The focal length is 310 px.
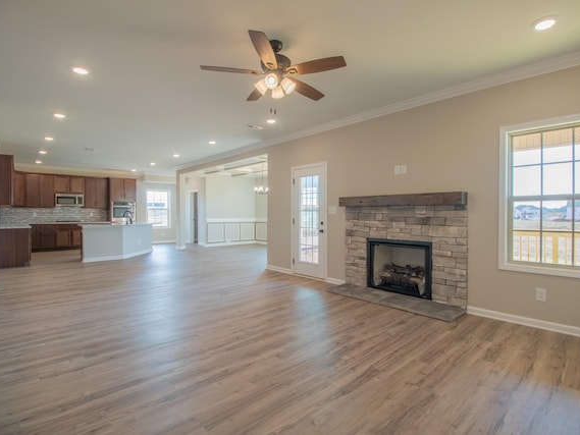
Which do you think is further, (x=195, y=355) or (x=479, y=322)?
(x=479, y=322)

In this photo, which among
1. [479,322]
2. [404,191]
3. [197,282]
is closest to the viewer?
[479,322]

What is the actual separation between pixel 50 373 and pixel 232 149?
19.6ft

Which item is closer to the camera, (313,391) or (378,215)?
(313,391)

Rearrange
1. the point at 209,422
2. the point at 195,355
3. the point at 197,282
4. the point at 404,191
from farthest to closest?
the point at 197,282
the point at 404,191
the point at 195,355
the point at 209,422

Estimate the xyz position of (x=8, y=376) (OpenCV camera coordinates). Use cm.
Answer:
(-214, 121, 244)

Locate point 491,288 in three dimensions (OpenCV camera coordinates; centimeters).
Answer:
(237, 84, 360)

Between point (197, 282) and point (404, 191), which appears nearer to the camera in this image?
point (404, 191)

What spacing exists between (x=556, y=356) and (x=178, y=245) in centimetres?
1021

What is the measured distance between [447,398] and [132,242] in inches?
352

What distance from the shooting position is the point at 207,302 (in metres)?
4.38

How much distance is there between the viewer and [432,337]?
10.00ft

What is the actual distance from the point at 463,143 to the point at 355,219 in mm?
1885

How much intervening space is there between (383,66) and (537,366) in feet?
10.2

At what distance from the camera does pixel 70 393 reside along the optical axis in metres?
2.20

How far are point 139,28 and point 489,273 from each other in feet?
14.3

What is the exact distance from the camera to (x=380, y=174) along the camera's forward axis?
15.4 ft

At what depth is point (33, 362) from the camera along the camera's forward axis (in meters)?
2.67

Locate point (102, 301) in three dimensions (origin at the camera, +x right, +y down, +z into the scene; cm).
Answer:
(-264, 118, 448)

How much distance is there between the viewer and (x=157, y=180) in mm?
12229

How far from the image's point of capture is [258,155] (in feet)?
23.6

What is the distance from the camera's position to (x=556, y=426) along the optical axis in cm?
181

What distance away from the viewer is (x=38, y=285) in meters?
5.39
